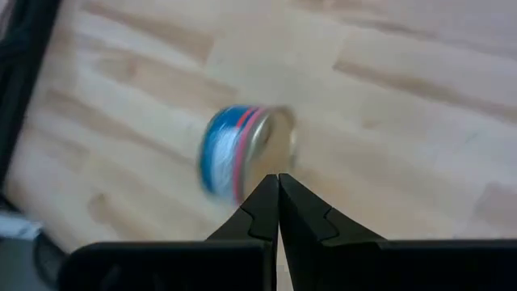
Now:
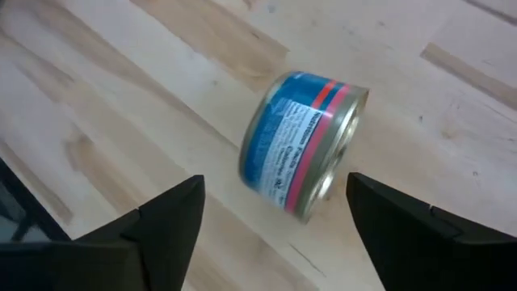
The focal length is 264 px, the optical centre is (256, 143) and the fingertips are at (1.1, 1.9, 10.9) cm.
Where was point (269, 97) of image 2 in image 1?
[207, 131]
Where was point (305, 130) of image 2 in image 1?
[230, 148]
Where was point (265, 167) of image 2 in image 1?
[213, 181]
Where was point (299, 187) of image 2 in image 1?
[236, 190]
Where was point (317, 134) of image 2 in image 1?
[238, 149]
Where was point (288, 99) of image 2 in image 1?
[218, 130]
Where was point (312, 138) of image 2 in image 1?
[235, 153]
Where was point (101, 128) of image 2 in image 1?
[113, 185]
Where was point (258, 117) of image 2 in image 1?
[202, 146]
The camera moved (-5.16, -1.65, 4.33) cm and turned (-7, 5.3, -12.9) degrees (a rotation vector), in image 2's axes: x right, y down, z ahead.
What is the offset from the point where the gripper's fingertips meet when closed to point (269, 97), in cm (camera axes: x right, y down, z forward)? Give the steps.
In image 1: (207, 131)
Lens distortion: small
Corrected for the turn = (207, 131) rotated by (7, -5.3, 12.9) degrees = (188, 84)
Shift in x = 188 - 269 = -81 px
Pixels from centre = 188 - 256 = -68 px
Depth = (focal length * move right - pixels from centre * move ahead) / shift = (264 * (-5.16) - (-68) * 4.33) / (-81) = (-1362.24 - (-294.44)) / (-81) = -1067.8 / (-81) = 13.2 cm
Right of the camera = (x - centre x) * depth / focal length = (269 - 256) * 13.2 / 264 = 0.7 cm
Down from the camera = (y - centre y) * depth / focal length = (97 - 143) * 13.2 / 264 = -2.3 cm
Offset = (right, down, depth) - fingertips = (0.7, -2.3, 13.2) - (1.1, 1.9, 10.9) = (-0.4, -4.2, 2.3) cm
Between the fingers? no
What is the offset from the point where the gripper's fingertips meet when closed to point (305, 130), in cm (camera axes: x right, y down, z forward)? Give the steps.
In image 1: (230, 148)
Lens distortion: small
Corrected for the turn = (230, 148) rotated by (7, -5.3, 12.9) degrees = (208, 107)
Shift in x = 208 - 305 = -97 px
Pixels from centre = 208 - 256 = -48 px
Depth = (focal length * move right - pixels from centre * move ahead) / shift = (264 * (-5.16) - (-48) * 4.33) / (-97) = (-1362.24 - (-207.84)) / (-97) = -1154.4 / (-97) = 11.9 cm
Right of the camera = (x - centre x) * depth / focal length = (305 - 256) * 11.9 / 264 = 2.2 cm
Down from the camera = (y - centre y) * depth / focal length = (130 - 143) * 11.9 / 264 = -0.6 cm
Offset = (right, down, depth) - fingertips = (2.2, -0.6, 11.9) - (1.1, 1.9, 10.9) = (1.1, -2.5, 1.0) cm
Between the fingers? no
